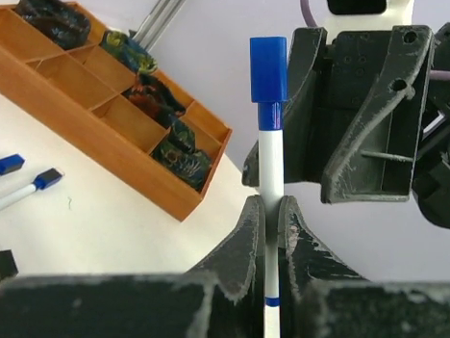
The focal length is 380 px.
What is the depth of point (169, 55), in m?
0.846
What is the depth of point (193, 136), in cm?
51.7
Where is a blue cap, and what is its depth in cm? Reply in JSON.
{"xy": [268, 50], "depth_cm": 12.6}
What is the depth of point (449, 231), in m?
0.670
